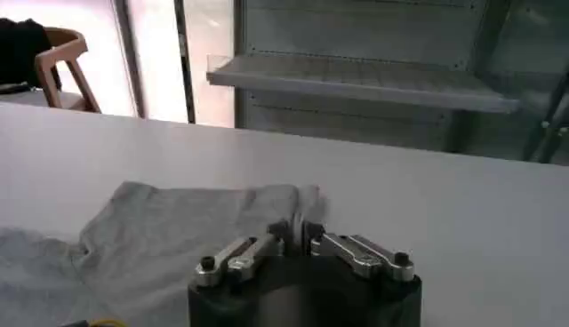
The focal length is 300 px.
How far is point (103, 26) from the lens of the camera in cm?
155.9

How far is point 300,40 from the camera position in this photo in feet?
3.337

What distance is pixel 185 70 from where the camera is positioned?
2.692 ft

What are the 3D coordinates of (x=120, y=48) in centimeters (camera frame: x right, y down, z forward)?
(-92.3, -66.4, 160.7)

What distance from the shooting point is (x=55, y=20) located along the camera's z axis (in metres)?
1.591

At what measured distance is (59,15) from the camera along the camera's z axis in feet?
5.166

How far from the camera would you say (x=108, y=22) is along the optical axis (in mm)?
1545

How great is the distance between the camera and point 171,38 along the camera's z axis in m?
1.500

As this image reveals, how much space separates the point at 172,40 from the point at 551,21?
1513 millimetres

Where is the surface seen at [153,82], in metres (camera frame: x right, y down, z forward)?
(-0.762, -0.491, 1.656)

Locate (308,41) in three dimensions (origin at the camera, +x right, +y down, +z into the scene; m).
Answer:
(0.070, -0.443, 1.020)

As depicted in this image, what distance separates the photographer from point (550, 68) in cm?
72.9

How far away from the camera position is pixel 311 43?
1.010m
